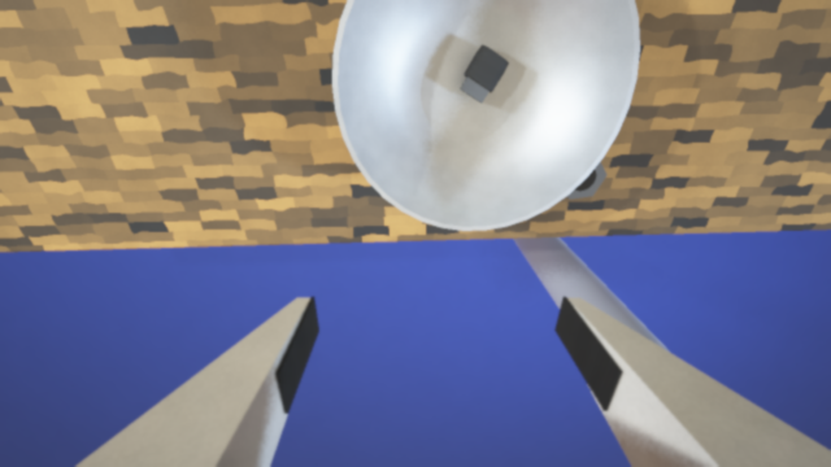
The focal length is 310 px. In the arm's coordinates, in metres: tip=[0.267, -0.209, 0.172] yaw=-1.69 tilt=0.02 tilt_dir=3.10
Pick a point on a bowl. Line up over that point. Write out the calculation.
Bowl: pixel (495, 139)
Spot straight below the gripper: (422, 186)
Gap right in the image ≈ 0.056 m
Gap up in the image ≈ 0.031 m
Image right, in the arm's axes = (cos(yaw), sin(yaw)) = (cos(-1.69), sin(-1.69)) = (-0.119, -0.993)
Image up, in the arm's axes = (-sin(yaw), cos(yaw)) = (0.993, -0.119)
Move = gap right × image right + gap up × image up = 0.056 × (-0.119, -0.993) + 0.031 × (0.993, -0.119) = (0.024, -0.059) m
Target = tip + move = (0.267, -0.209) + (0.024, -0.059) = (0.291, -0.268) m
Length of the move = √(0.024² + (-0.059)²) = 0.064 m
Lined up already (within 0.02 m)? 0.064 ≥ 0.02, so no
